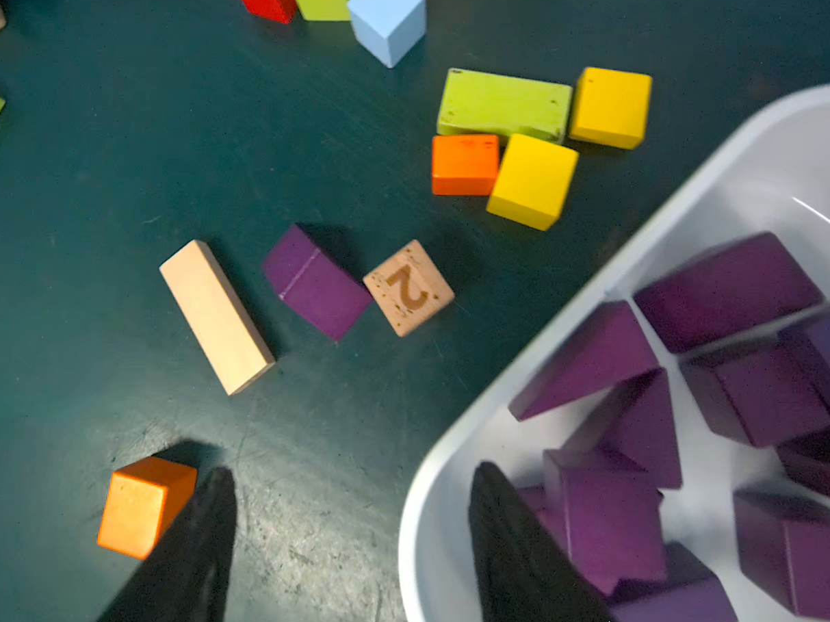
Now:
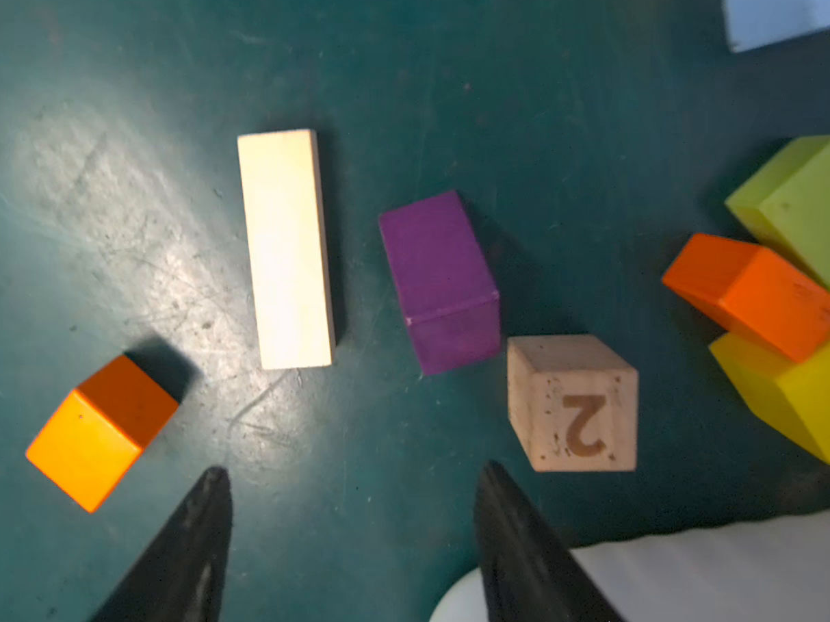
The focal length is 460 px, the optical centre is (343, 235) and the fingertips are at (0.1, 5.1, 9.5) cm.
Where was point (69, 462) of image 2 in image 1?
[125, 529]
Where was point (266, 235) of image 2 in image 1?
[196, 309]
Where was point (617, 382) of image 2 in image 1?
[409, 252]
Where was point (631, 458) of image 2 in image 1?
[448, 290]
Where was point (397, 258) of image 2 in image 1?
[273, 276]
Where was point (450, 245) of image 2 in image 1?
[295, 247]
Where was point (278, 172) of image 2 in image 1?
[187, 271]
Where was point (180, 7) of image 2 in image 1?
[111, 228]
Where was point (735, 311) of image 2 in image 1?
[445, 174]
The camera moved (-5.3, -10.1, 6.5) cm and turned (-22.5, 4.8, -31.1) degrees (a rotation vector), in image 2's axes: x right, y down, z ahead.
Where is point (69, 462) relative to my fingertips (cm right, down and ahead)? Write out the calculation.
Match in image 1: (125, 529)
Lens distortion: small
Without the rotation = (125, 529) rotated by (22.5, -4.8, 31.1) degrees = (33, 185)
Disparity in y = 185 - 462 = -277 px
Pixels from centre = 185 - 235 = -50 px
Depth = (focal length * move down - pixels from centre * move ahead) / disparity = (460 * (-10.1) - (-50) * 6.5) / (-277) = (-4646 - (-325)) / (-277) = -4321 / (-277) = 15.6 cm
Right of the camera ~ -9.3 cm
Down from the camera ~ 7.2 cm
From the fingertips = (right, down, depth) - fingertips = (-9.3, 7.2, 15.6) - (0.1, 5.1, 9.5) = (-9.4, 2.1, 6.1) cm
Between the fingers? no
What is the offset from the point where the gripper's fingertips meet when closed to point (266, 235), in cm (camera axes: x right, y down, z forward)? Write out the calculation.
Match in image 1: (196, 309)
Lens distortion: small
Without the rotation = (196, 309) rotated by (22.5, -4.8, 31.1) degrees = (177, 28)
Disparity in y = 28 - 235 = -207 px
Pixels from centre = 28 - 235 = -207 px
Depth = (focal length * move down - pixels from centre * move ahead) / disparity = (460 * (-10.1) - (-207) * 6.5) / (-207) = (-4646 - (-1345.5)) / (-207) = -3300.5 / (-207) = 15.9 cm
Right of the camera = (x - centre x) * depth / focal length = (266 - 343) * 15.9 / 460 = -2.7 cm
Down from the camera = (y - centre y) * depth / focal length = (235 - 235) * 15.9 / 460 = 0.0 cm
From the fingertips = (right, down, depth) - fingertips = (-2.7, 0.0, 15.9) - (0.1, 5.1, 9.5) = (-2.8, -5.1, 6.4) cm
Between the fingers? no
